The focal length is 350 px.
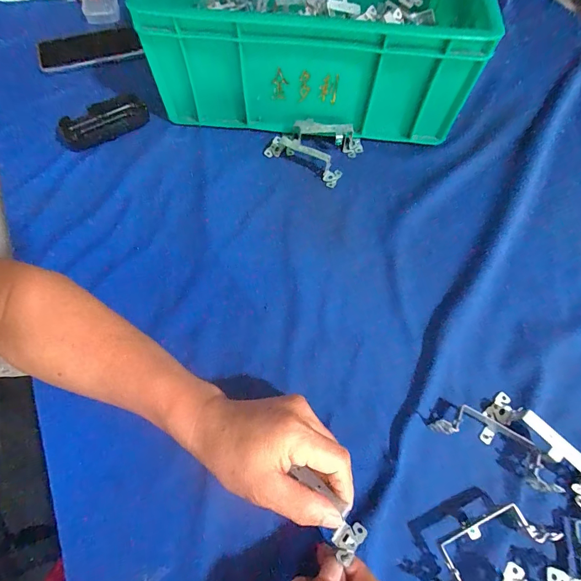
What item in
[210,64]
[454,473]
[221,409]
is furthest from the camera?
[210,64]

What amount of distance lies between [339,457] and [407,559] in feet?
0.393

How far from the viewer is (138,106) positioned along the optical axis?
467 mm

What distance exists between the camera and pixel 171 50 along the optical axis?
1.289 ft

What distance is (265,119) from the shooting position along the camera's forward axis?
47.7cm

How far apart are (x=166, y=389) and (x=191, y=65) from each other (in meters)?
0.375

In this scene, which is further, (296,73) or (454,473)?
(296,73)

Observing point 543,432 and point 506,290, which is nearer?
point 543,432

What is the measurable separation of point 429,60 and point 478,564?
48.9 centimetres

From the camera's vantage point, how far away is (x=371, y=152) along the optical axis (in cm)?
48.3

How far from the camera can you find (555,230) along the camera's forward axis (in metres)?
0.416

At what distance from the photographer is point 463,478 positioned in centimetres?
30.9

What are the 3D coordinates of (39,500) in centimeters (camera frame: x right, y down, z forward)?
(-28.6, 23.9, 39.5)

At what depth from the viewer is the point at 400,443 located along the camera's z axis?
313mm

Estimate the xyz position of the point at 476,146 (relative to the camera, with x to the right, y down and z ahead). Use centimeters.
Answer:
(25.9, -20.0, 48.2)

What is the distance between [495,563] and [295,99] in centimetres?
52.1

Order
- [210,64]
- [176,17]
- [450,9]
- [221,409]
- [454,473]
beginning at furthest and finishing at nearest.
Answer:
[450,9] → [210,64] → [176,17] → [454,473] → [221,409]

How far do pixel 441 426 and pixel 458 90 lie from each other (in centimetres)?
38.7

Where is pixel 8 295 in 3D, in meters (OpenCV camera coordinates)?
(-0.233, 0.004, 0.286)

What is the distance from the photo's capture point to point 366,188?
17.98 inches

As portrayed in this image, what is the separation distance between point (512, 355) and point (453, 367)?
0.065 m

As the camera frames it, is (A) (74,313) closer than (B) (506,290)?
Yes

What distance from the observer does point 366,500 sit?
0.973 feet
